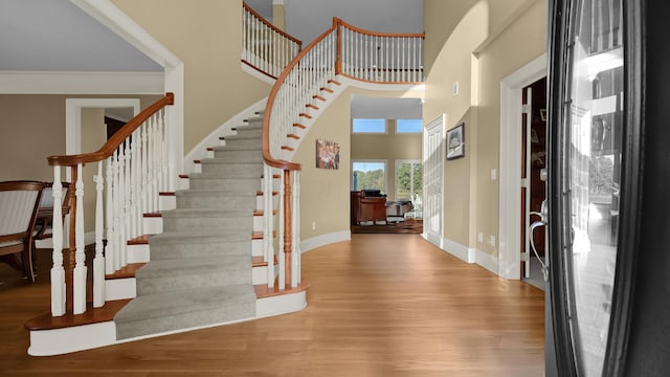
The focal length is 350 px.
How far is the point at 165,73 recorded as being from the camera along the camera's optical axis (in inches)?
152

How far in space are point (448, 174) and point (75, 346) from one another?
15.0 feet

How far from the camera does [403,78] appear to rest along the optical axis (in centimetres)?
675

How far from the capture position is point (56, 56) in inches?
187

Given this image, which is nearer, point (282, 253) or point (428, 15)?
point (282, 253)

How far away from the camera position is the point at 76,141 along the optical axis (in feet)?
17.8

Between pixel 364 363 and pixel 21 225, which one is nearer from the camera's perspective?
pixel 364 363

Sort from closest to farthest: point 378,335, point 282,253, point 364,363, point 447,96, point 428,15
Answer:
point 364,363 < point 378,335 < point 282,253 < point 447,96 < point 428,15

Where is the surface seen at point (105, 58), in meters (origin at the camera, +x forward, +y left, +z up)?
(4.83, 3.21, 1.82)

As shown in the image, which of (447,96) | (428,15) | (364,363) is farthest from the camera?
(428,15)

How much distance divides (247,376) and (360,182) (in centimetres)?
1102

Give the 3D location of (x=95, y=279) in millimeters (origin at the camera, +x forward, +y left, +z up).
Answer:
(2312, 1598, -605)

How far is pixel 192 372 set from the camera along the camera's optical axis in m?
1.76

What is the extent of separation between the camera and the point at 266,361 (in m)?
1.87

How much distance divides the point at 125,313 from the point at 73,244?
0.55 metres

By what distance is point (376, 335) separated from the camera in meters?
2.17

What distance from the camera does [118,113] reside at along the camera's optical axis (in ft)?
22.4

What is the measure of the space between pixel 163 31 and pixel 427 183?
4548 mm

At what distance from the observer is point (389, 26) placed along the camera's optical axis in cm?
923

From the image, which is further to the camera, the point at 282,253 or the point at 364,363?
the point at 282,253

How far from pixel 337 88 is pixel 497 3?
307 cm

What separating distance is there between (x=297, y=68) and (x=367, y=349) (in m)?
4.19

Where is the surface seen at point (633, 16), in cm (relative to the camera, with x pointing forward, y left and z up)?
(61, -53, 31)
